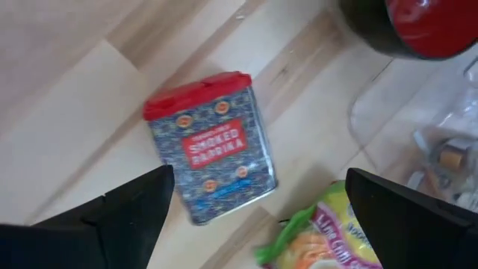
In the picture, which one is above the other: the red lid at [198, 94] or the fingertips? In the picture, the red lid at [198, 94] is above the fingertips.
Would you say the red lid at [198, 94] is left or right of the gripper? I'm going with left.
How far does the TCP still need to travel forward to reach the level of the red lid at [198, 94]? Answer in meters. About 0.039 meters.
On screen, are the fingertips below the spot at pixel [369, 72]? Yes.
